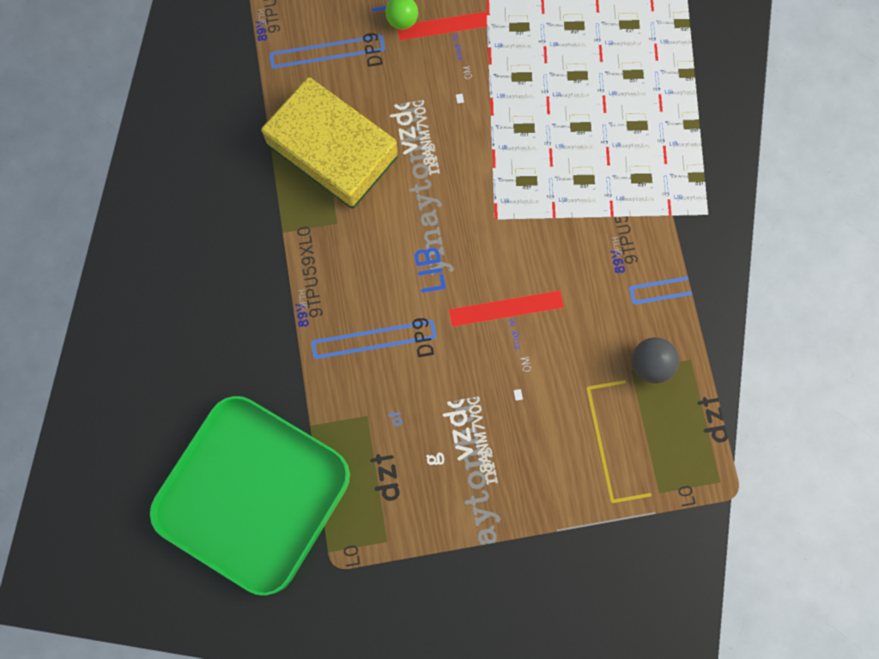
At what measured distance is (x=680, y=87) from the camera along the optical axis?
0.941m

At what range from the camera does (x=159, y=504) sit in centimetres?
84.2

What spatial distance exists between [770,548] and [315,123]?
3.581 feet

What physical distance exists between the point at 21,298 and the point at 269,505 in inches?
40.40

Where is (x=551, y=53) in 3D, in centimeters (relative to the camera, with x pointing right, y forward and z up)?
(11.5, 95.1, 28.4)

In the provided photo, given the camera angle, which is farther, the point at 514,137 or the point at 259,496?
the point at 514,137

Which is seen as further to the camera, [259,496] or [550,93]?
[550,93]

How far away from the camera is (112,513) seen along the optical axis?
84.4 cm

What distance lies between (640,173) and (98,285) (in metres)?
0.544

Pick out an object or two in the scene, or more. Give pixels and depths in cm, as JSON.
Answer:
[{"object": "sponge", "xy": [330, 142], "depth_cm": 88.9}]

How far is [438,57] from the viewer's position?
95.1cm

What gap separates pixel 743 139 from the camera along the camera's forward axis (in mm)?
928

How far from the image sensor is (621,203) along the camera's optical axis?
2.990 feet

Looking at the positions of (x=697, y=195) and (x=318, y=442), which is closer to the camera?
(x=318, y=442)

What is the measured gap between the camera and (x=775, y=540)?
5.066ft

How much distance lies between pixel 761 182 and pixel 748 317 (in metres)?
0.261

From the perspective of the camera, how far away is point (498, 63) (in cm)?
94.8

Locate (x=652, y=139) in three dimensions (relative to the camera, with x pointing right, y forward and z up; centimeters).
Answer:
(21.4, 92.8, 19.1)
